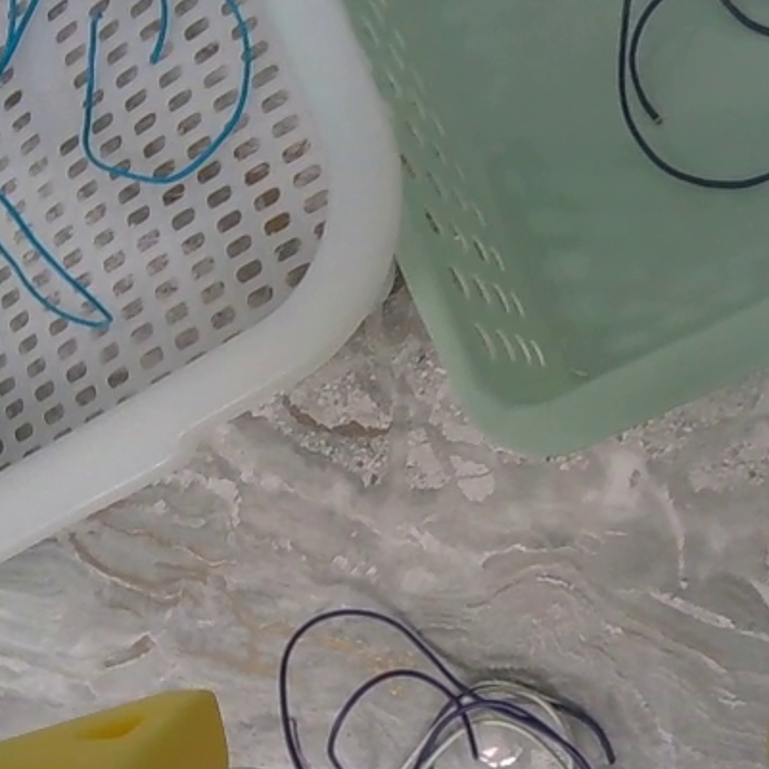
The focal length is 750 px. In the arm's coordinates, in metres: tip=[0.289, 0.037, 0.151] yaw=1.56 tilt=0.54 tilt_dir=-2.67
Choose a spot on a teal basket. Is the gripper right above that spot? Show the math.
Teal basket: at (593, 290)
Going straight down, the gripper lands at: (617, 566)
Error right in the image ≈ -0.004 m
Error up in the image ≈ 0.082 m
Image right, in the arm's axes = (cos(yaw), sin(yaw)) = (cos(1.56), sin(1.56)) = (0.011, 1.000)
Image up, in the arm's axes = (-sin(yaw), cos(yaw)) = (-1.000, 0.011)
Move = error right × image right + error up × image up = -0.004 × (0.011, 1.000) + 0.082 × (-1.000, 0.011) = (-0.082, -0.003) m
Goal = tip + move = (0.289, 0.037) + (-0.082, -0.003) = (0.207, 0.034) m
Length of the move = √((-0.082)² + (-0.003)²) = 0.082 m
Lined up (within 0.02 m)? 0.082 ≥ 0.02, so no
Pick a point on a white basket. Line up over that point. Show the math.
White basket: at (10, 434)
Going straight down, the gripper lands at: (617, 566)
Error right in the image ≈ -0.223 m
Error up in the image ≈ 0.046 m
Image right, in the arm's axes = (cos(yaw), sin(yaw)) = (cos(1.56), sin(1.56)) = (0.011, 1.000)
Image up, in the arm's axes = (-sin(yaw), cos(yaw)) = (-1.000, 0.011)
Move = error right × image right + error up × image up = -0.223 × (0.011, 1.000) + 0.046 × (-1.000, 0.011) = (-0.048, -0.222) m
Goal = tip + move = (0.289, 0.037) + (-0.048, -0.222) = (0.241, -0.185) m
Length of the move = √((-0.048)² + (-0.222)²) = 0.227 m
Lined up before the move (within 0.02 m)? 0.227 ≥ 0.02, so no
